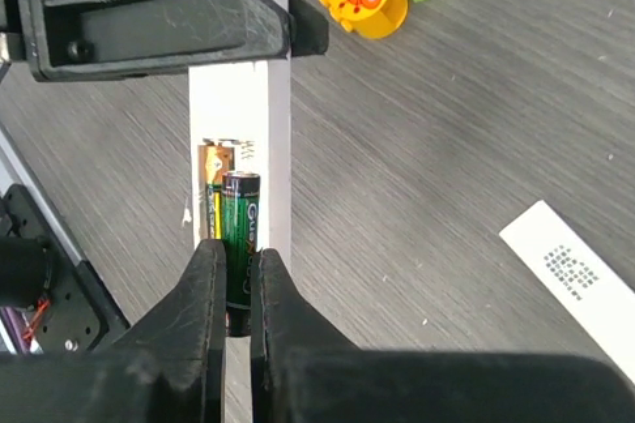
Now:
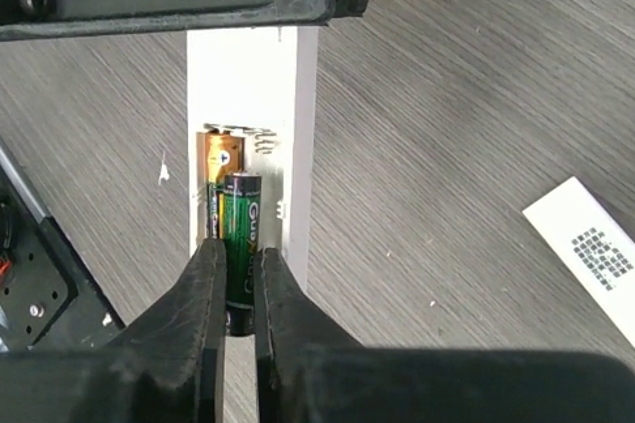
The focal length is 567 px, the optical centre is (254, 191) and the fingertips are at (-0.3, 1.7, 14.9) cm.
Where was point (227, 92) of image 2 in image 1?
[217, 112]
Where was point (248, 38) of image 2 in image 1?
[232, 72]
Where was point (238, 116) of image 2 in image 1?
[227, 133]
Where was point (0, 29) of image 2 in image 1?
[53, 70]
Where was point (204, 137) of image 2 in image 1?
[203, 149]
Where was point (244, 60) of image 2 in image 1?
[231, 88]
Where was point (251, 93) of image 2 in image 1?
[236, 112]
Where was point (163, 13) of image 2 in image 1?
[168, 55]
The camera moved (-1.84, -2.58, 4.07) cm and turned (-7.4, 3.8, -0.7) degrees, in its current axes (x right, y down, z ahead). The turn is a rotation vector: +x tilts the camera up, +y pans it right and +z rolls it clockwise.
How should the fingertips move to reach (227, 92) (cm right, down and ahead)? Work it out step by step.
In image 1: (217, 112)
Lens distortion: small
Without the rotation = (217, 112) rotated by (7.4, -3.8, 0.7) degrees = (179, 34)
Disparity in y = 34 − 92 = -58 px
Pixels from centre = 34 − 191 = -157 px
Depth = (focal length × move down − pixels from centre × move ahead) ÷ disparity = (567 × (-2.58) − (-157) × 4.07) ÷ (-58) = (-1462.86 − (-638.99)) ÷ (-58) = -823.87 ÷ (-58) = 14.2 cm
Right of the camera = (x − centre x) × depth ÷ focal length = (227 − 254) × 14.2 ÷ 567 = -0.7 cm
Down from the camera = (y − centre y) × depth ÷ focal length = (92 − 191) × 14.2 ÷ 567 = -2.5 cm
From the fingertips = (right, down, depth) − fingertips = (-0.7, -2.5, 14.2) − (-0.3, 1.7, 14.9) = (-0.4, -4.2, -0.7) cm
Between the fingers? no
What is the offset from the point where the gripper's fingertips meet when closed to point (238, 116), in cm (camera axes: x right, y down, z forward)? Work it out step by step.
In image 1: (227, 133)
Lens distortion: small
Without the rotation = (227, 133) rotated by (7.4, -3.8, 0.7) degrees = (189, 56)
Disparity in y = 56 − 116 = -60 px
Pixels from centre = 56 − 191 = -135 px
Depth = (focal length × move down − pixels from centre × move ahead) ÷ disparity = (567 × (-2.58) − (-135) × 4.07) ÷ (-60) = (-1462.86 − (-549.45)) ÷ (-60) = -913.41 ÷ (-60) = 15.2 cm
Right of the camera = (x − centre x) × depth ÷ focal length = (238 − 254) × 15.2 ÷ 567 = -0.4 cm
Down from the camera = (y − centre y) × depth ÷ focal length = (116 − 191) × 15.2 ÷ 567 = -2.0 cm
From the fingertips = (right, down, depth) − fingertips = (-0.4, -2.0, 15.2) − (-0.3, 1.7, 14.9) = (-0.1, -3.7, 0.3) cm
Between the fingers? no
